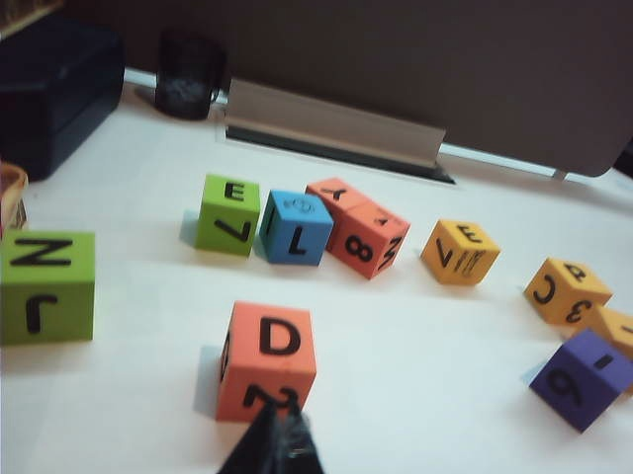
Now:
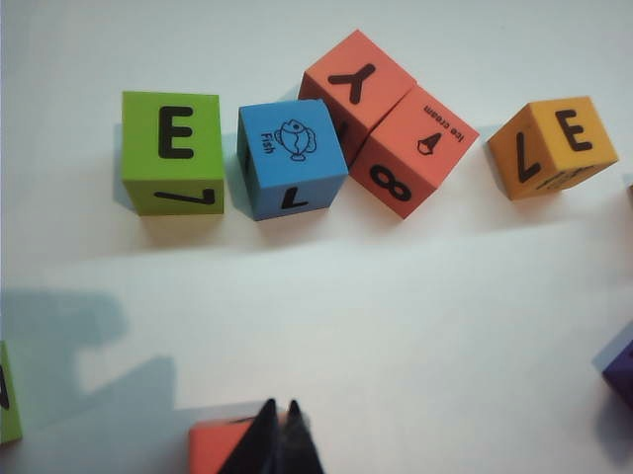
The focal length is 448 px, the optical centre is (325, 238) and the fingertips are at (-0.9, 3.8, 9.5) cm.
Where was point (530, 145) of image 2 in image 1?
[444, 241]
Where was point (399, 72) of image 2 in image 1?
[361, 194]
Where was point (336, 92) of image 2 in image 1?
[325, 194]
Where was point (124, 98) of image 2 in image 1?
[206, 177]
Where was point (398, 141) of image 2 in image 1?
[362, 217]
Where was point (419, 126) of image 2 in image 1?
[375, 214]
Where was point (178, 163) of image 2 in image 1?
[235, 201]
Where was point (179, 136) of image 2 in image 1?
[236, 193]
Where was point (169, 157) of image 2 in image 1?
[230, 198]
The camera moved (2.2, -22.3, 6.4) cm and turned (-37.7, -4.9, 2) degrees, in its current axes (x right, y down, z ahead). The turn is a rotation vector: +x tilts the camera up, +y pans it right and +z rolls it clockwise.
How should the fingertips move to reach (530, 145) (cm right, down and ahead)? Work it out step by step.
Match in image 1: (444, 241)
Lens distortion: small
Corrected for the turn = (444, 241) rotated by (37.7, 4.9, -2) degrees = (519, -117)
Shift in y = -117 - 145 = -262 px
Pixels from centre = -117 - 238 = -355 px
Depth = (focal length * move down - pixels from centre * move ahead) / shift = (448 * (-22.3) - (-355) * 6.4) / (-262) = (-9990.4 - (-2272)) / (-262) = -7718.4 / (-262) = 29.5 cm
Right of the camera = (x - centre x) * depth / focal length = (530 - 325) * 29.5 / 448 = 13.5 cm
Down from the camera = (y - centre y) * depth / focal length = (145 - 238) * 29.5 / 448 = -6.1 cm
From the fingertips = (right, down, depth) - fingertips = (13.5, -6.1, 29.5) - (-0.9, 3.8, 9.5) = (14.4, -9.9, 20.0) cm
Would the fingertips close on that exact spot? no
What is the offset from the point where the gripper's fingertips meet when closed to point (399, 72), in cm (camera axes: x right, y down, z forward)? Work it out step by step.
Match in image 1: (361, 194)
Lens distortion: small
Corrected for the turn = (361, 194) rotated by (37.7, 4.9, -2) degrees = (414, -191)
Shift in y = -191 - 72 = -263 px
Pixels from centre = -191 - 238 = -429 px
Depth = (focal length * move down - pixels from centre * move ahead) / shift = (448 * (-22.3) - (-429) * 6.4) / (-263) = (-9990.4 - (-2745.6)) / (-263) = -7244.8 / (-263) = 27.5 cm
Right of the camera = (x - centre x) * depth / focal length = (399 - 325) * 27.5 / 448 = 4.5 cm
Down from the camera = (y - centre y) * depth / focal length = (72 - 238) * 27.5 / 448 = -10.2 cm
From the fingertips = (right, down, depth) - fingertips = (4.5, -10.2, 27.5) - (-0.9, 3.8, 9.5) = (5.4, -14.0, 18.0) cm
Would the fingertips close on that exact spot? no
